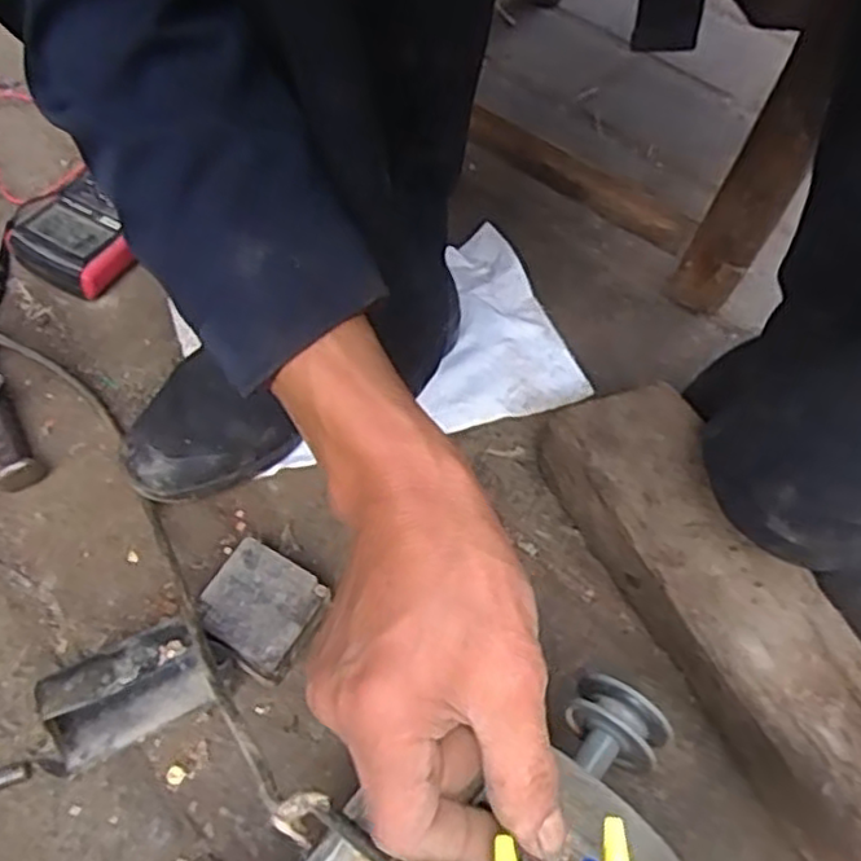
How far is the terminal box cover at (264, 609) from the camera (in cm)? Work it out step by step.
Edge pixels: (299, 564), (239, 665)
Physical size ≈ 6.9 cm
Size in pixels = √((299 − 239)² + (665 − 564)²) = 117 px
Focal length ≈ 820 px
Depth = focal length × physical size ÷ size in pixels = 820 × 6.9 ÷ 117 = 48.4 cm
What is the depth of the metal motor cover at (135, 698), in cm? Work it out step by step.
Edge pixels: (38, 762), (206, 678)
Physical size ≈ 10.2 cm
Size in pixels = √((206 − 38)² + (762 − 678)²) = 188 px
Depth = focal length × physical size ÷ size in pixels = 820 × 10.2 ÷ 188 = 44.5 cm
